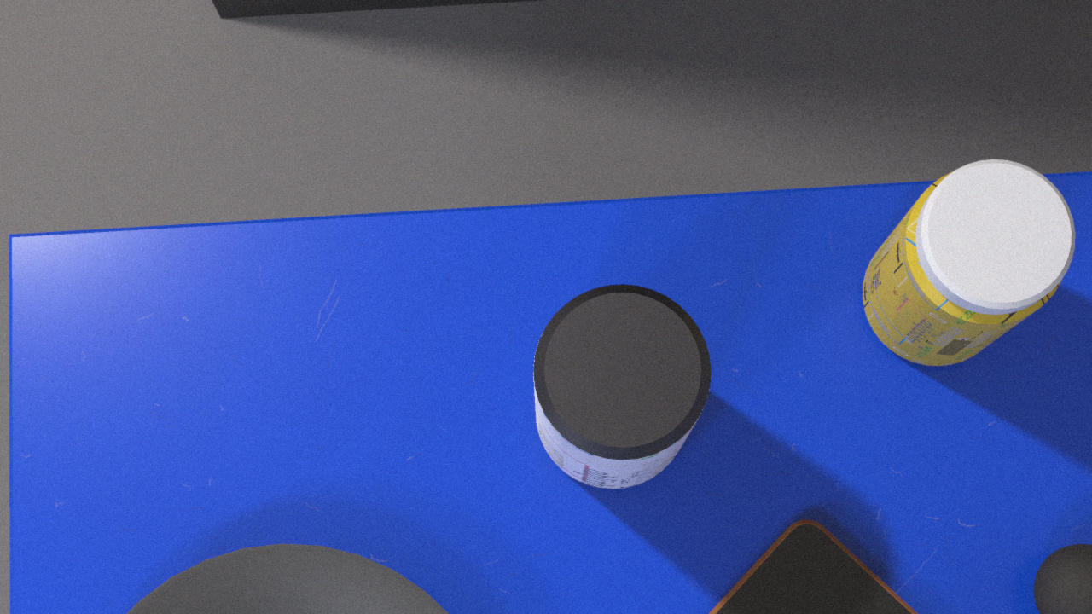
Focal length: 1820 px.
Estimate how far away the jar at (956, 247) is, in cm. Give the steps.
Real size ≈ 6.1 cm
Edges: (919, 198), (1014, 325)
Size in pixels = √((1014 - 919)² + (325 - 198)²) = 159 px
Depth = focal length · real size / size in pixels = 1820 · 6.1 / 159 = 69.8 cm
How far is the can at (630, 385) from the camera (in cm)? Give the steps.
Real size ≈ 6.5 cm
Edges: (534, 391), (709, 381)
Size in pixels = √((709 - 534)² + (391 - 381)²) = 175 px
Depth = focal length · real size / size in pixels = 1820 · 6.5 / 175 = 67.6 cm
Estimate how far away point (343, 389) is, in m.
0.795
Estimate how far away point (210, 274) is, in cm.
80.5
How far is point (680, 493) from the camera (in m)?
0.786
